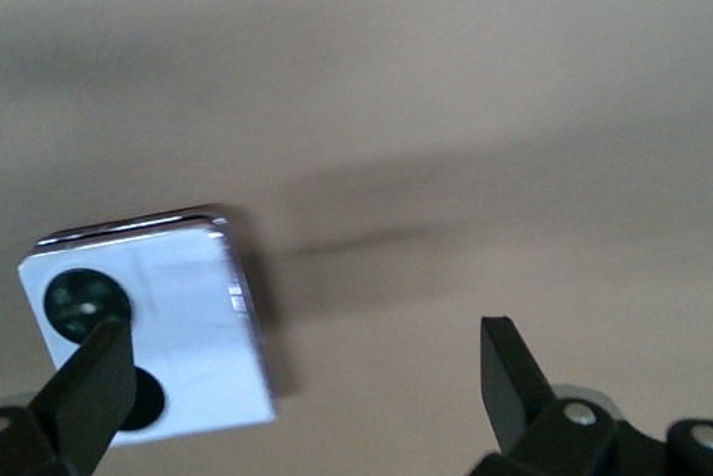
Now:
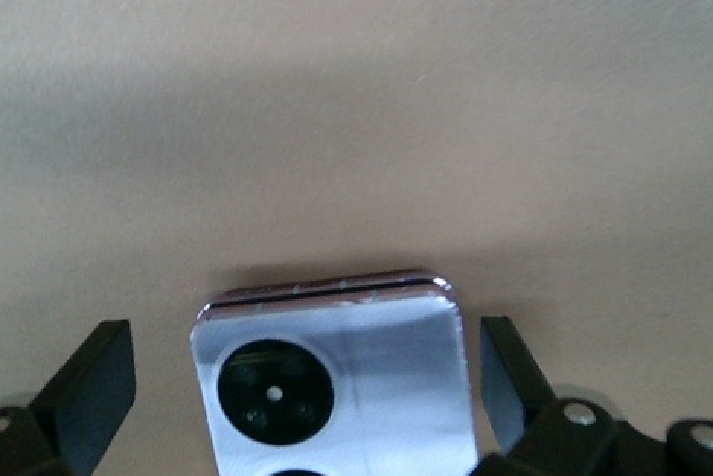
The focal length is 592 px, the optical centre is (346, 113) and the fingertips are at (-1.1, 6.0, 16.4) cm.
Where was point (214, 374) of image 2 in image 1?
[39, 296]
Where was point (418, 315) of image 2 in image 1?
[191, 243]
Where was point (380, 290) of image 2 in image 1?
[164, 226]
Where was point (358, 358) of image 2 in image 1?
[150, 280]
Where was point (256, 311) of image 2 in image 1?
[68, 248]
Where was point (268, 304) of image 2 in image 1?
[78, 242]
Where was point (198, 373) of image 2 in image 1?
[28, 296]
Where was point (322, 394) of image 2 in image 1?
[125, 309]
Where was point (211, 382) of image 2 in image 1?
[38, 302]
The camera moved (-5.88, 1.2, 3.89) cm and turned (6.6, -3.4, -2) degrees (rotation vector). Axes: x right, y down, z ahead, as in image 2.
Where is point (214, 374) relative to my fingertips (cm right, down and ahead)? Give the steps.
Same point in image 1: (39, 296)
Lens distortion: small
Corrected for the turn = (39, 296) rotated by (-6.6, 3.4, 2) degrees = (63, 357)
Shift in x = 63 - 214 = -151 px
Pixels from centre = 63 - 346 = -283 px
Depth = (focal length * move right - pixels from centre * move ahead) / shift = (592 * (-5.88) - (-283) * 3.89) / (-151) = (-3480.96 - (-1100.87)) / (-151) = -2380.09 / (-151) = 15.8 cm
Right of the camera = (x - centre x) * depth / focal length = (214 - 346) * 15.8 / 592 = -3.5 cm
Down from the camera = (y - centre y) * depth / focal length = (374 - 113) * 15.8 / 592 = 7.0 cm
Offset = (right, down, depth) - fingertips = (-3.5, 7.0, 15.8) - (-1.1, 6.0, 16.4) = (-2.4, 1.0, -0.6) cm
Between the fingers? maybe
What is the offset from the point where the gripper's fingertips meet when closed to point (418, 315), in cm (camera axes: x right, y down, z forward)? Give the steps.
Same point in image 1: (191, 243)
Lens distortion: small
Corrected for the turn = (191, 243) rotated by (-6.6, 3.4, 2) degrees = (218, 309)
Shift in x = 218 - 418 = -200 px
Pixels from centre = 218 - 346 = -128 px
Depth = (focal length * move right - pixels from centre * move ahead) / shift = (592 * (-5.88) - (-128) * 3.89) / (-200) = (-3480.96 - (-497.92)) / (-200) = -2983.04 / (-200) = 14.9 cm
Right of the camera = (x - centre x) * depth / focal length = (418 - 346) * 14.9 / 592 = 1.8 cm
Down from the camera = (y - centre y) * depth / focal length = (315 - 113) * 14.9 / 592 = 5.1 cm
Offset = (right, down, depth) - fingertips = (1.8, 5.1, 14.9) - (-1.1, 6.0, 16.4) = (2.9, -0.9, -1.5) cm
Between the fingers? maybe
